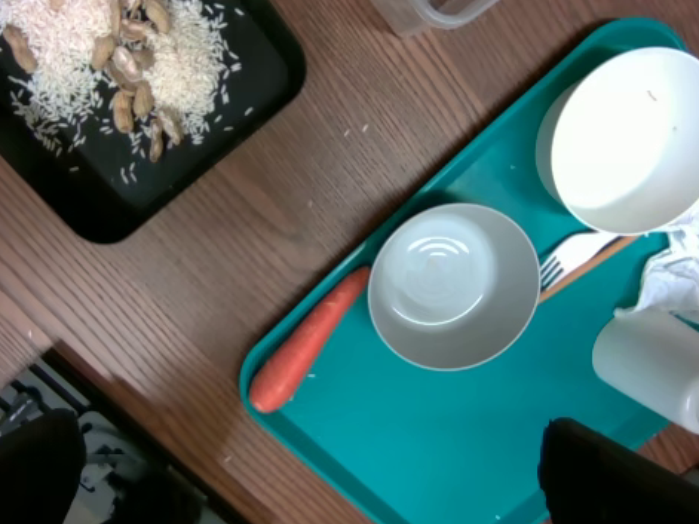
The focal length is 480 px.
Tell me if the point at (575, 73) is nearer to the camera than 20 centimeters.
no

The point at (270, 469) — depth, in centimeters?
40.9 centimeters

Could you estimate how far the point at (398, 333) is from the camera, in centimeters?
36.9 centimeters

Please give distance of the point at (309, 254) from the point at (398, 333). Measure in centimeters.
9.0 centimeters

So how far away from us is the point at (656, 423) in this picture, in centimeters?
43.3 centimeters

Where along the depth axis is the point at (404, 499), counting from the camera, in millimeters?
432 millimeters

